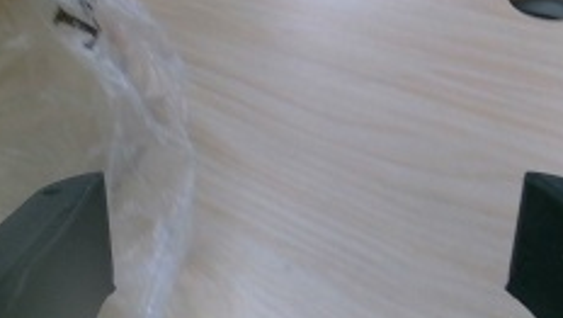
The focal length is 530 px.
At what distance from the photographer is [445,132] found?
0.276 metres

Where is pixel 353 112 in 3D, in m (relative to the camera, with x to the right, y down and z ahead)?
(0.039, -0.025, 0.293)

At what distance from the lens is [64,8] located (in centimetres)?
19.9

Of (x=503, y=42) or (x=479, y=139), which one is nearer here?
(x=479, y=139)

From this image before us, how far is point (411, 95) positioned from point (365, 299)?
124 mm

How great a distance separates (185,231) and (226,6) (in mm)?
183

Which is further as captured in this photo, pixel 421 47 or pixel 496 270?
pixel 421 47

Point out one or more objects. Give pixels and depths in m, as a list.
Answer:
- bag (6, 120): 0.205 m

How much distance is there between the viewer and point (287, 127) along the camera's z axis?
0.958 ft

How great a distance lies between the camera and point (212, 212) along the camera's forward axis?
10.34 inches

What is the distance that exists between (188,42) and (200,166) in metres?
0.108

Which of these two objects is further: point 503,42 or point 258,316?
point 503,42

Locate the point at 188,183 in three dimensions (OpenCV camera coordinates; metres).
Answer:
(-0.049, 0.013, 0.276)

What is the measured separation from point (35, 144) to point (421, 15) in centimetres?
24.1

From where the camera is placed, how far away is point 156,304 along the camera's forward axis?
235 millimetres

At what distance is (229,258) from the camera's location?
245 mm

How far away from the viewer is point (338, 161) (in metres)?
0.273

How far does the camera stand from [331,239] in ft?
0.804
